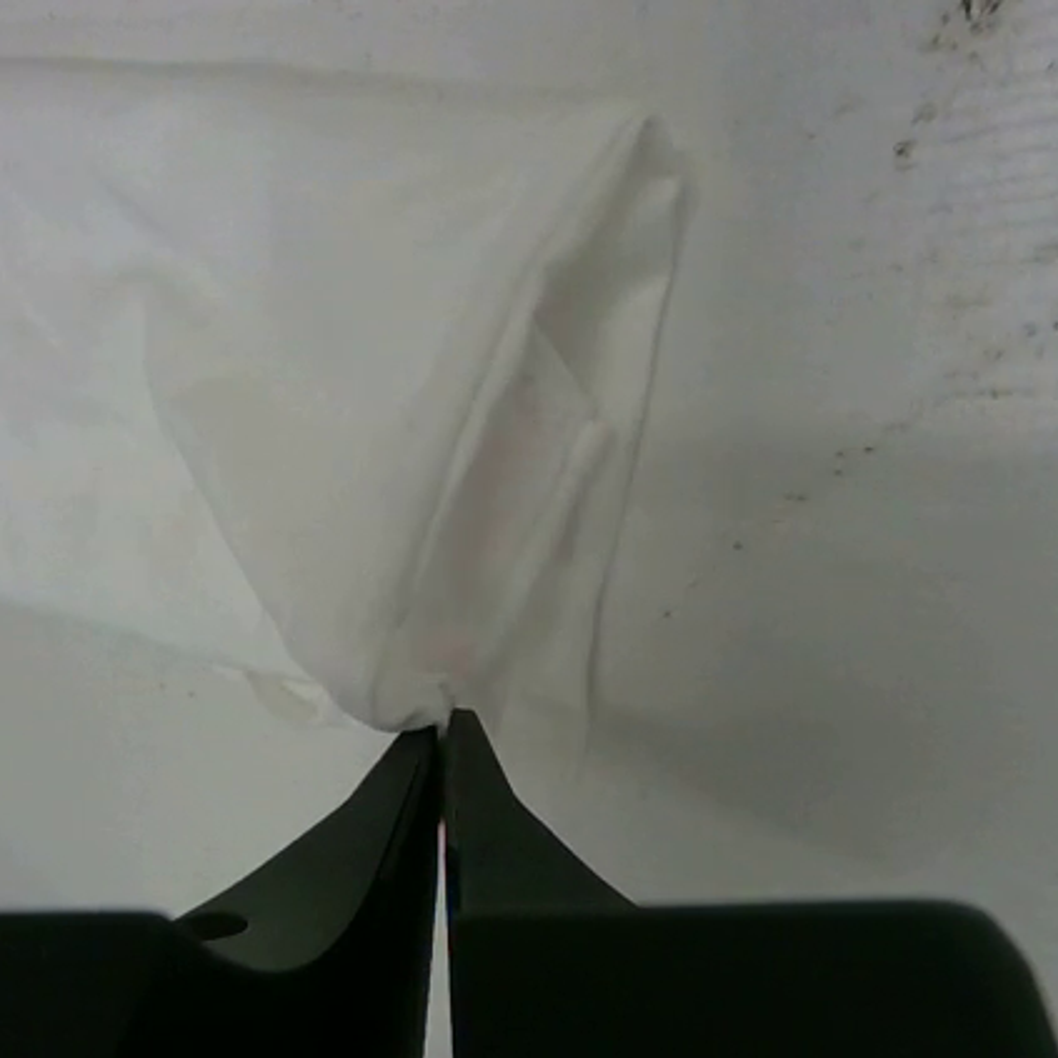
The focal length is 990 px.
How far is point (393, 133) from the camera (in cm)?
16.5
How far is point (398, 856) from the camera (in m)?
0.093
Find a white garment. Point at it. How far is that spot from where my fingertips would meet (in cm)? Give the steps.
Where the fingertips would meet: at (444, 737), depth ~ 14.9 cm
White garment: at (241, 363), depth ~ 18.6 cm
Forward = object depth - fingertip depth = 18.6 - 14.9 = 3.7 cm
Right of the fingertips ~ -4.0 cm
Down from the fingertips ~ -6.6 cm
Straight-line distance = sqrt(forward**2 + right**2 + down**2) = sqrt(3.7**2 + (-4.0)**2 + (-6.6)**2) = 8.6 cm
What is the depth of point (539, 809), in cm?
18.7
